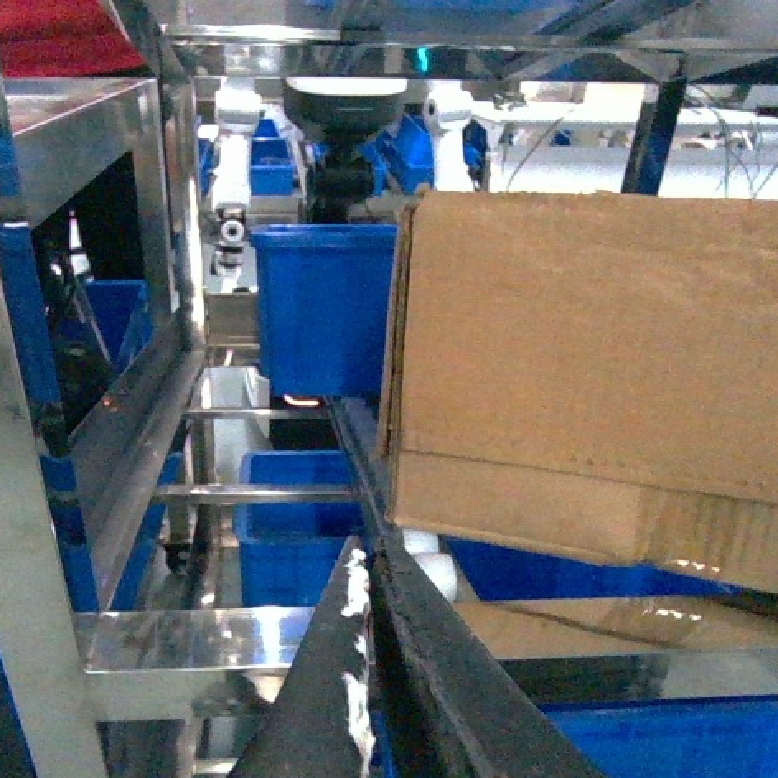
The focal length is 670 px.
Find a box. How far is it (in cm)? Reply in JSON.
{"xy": [607, 371], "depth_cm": 35.1}
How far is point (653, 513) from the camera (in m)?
0.367
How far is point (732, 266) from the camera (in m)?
0.319
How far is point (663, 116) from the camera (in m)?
0.911
